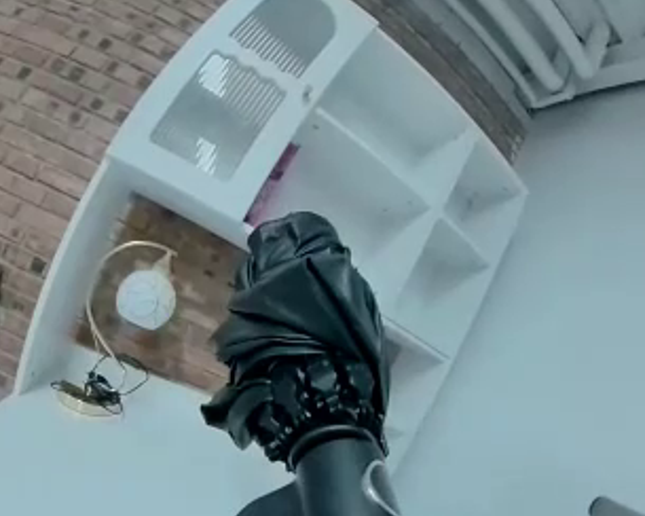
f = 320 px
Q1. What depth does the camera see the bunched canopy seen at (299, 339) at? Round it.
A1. Around 12 centimetres

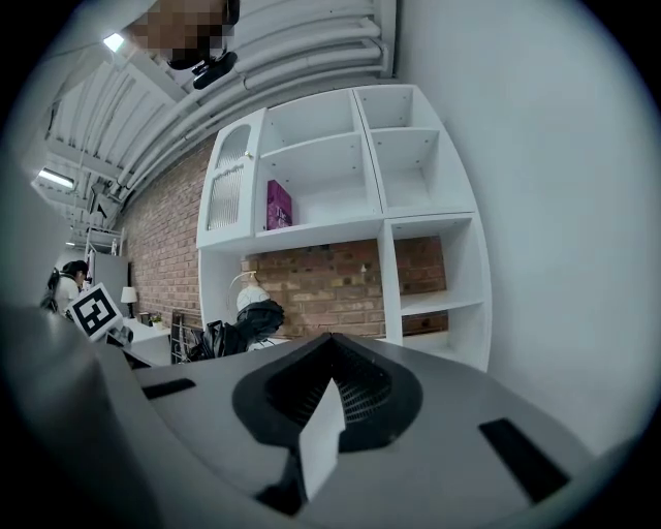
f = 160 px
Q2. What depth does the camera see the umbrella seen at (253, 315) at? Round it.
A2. Around 30 centimetres

